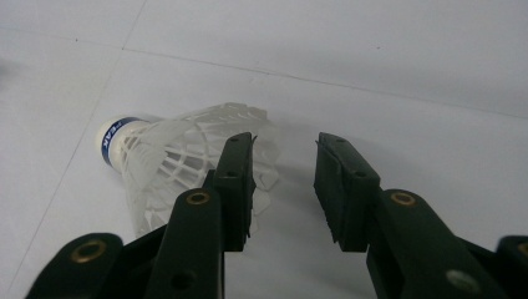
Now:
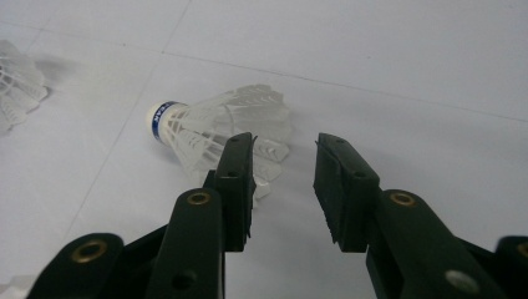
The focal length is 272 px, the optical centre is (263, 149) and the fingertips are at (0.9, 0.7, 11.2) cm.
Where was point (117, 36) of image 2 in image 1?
[68, 29]
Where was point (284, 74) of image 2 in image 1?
[271, 72]
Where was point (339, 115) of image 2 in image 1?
[340, 121]
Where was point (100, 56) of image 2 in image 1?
[48, 55]
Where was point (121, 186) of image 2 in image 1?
[76, 220]
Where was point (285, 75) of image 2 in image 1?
[273, 73]
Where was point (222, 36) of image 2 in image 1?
[194, 26]
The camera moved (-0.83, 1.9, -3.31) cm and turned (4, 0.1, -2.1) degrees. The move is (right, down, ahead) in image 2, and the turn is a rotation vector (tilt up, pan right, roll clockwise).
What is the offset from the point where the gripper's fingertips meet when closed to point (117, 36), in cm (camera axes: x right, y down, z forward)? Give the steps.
Match in image 1: (68, 29)
Lens distortion: small
With the camera's turn undone = (68, 29) rotated by (-4, -0.1, 2.1) degrees = (77, 44)
Parallax in x = 77 − 117 = -40 px
Pixels from centre = 77 − 263 = -186 px
Depth = (focal length × move right − pixels from centre × move ahead) / parallax = (272 × (-0.83) − (-186) × (-3.31)) / (-40) = (-225.76 − 615.66) / (-40) = -841.42 / (-40) = 21.0 cm
Right of the camera = (x − centre x) × depth / focal length = (117 − 263) × 21.0 / 272 = -11.3 cm
Down from the camera = (y − centre y) × depth / focal length = (36 − 149) × 21.0 / 272 = -8.7 cm
From the fingertips = (right, down, depth) − fingertips = (-11.3, -8.7, 21.0) − (0.9, 0.7, 11.2) = (-12.2, -9.4, 9.8) cm
Between the fingers? no
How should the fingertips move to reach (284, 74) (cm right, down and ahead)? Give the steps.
Match in image 1: (271, 72)
Lens distortion: small
With the camera's turn undone = (271, 72) rotated by (-4, -0.1, 2.1) degrees = (273, 92)
Parallax in y = 92 − 74 = 18 px
Pixels from centre = 92 − 149 = -57 px
Depth = (focal length × move down − pixels from centre × move ahead) / parallax = (272 × 1.9 − (-57) × (-3.31)) / 18 = (516.8 − 188.67) / 18 = 328.13 / 18 = 18.2 cm
Right of the camera = (x − centre x) × depth / focal length = (284 − 263) × 18.2 / 272 = 1.4 cm
Down from the camera = (y − centre y) × depth / focal length = (74 − 149) × 18.2 / 272 = -5.0 cm
From the fingertips = (right, down, depth) − fingertips = (1.4, -5.0, 18.2) − (0.9, 0.7, 11.2) = (0.5, -5.7, 7.0) cm
Between the fingers? no
